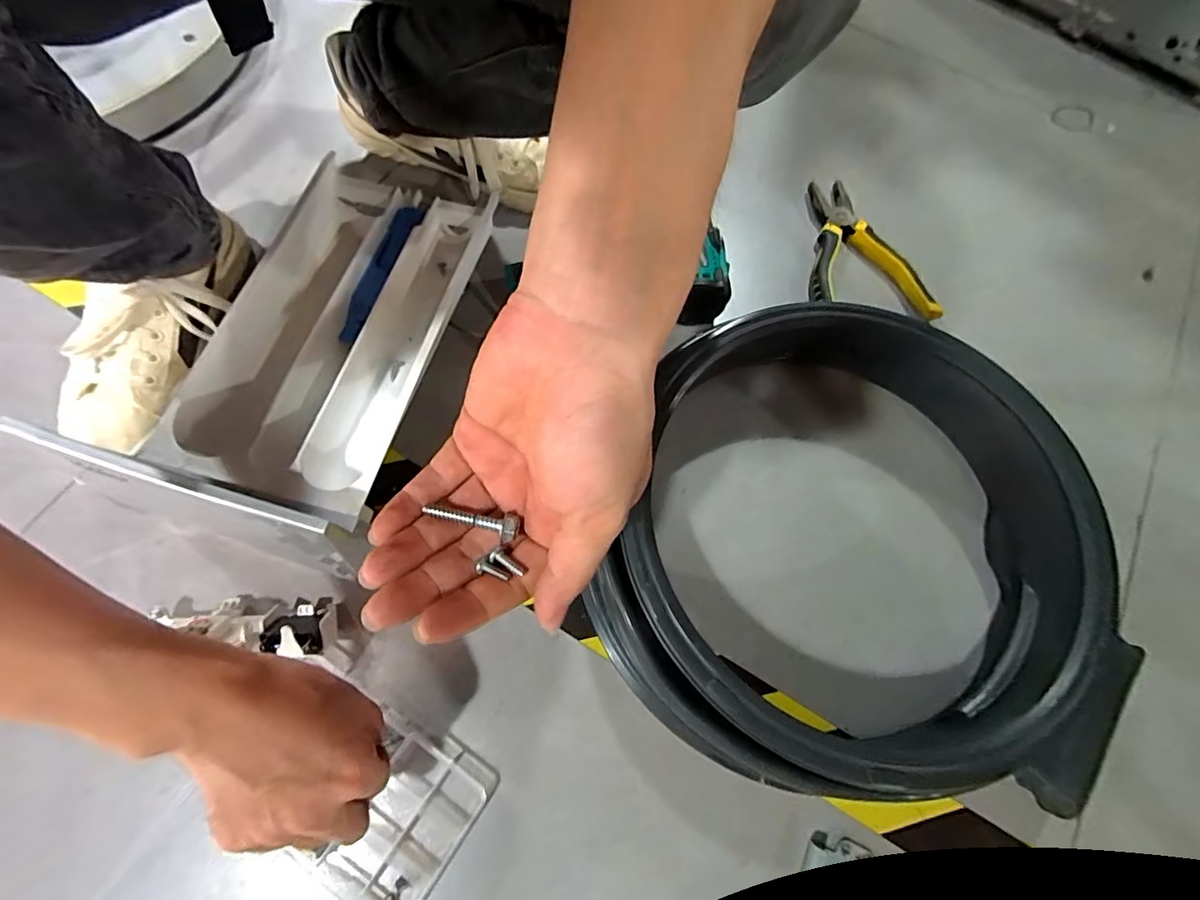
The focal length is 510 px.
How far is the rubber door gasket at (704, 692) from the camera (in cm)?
38.4
